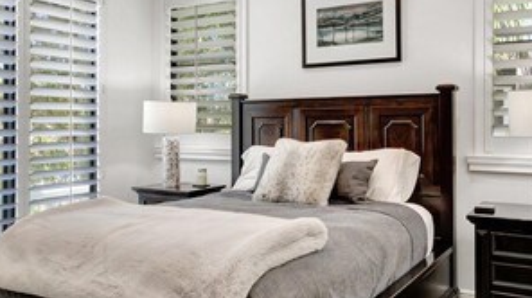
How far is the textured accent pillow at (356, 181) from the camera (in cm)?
329.5
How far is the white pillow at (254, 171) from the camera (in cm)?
386.8
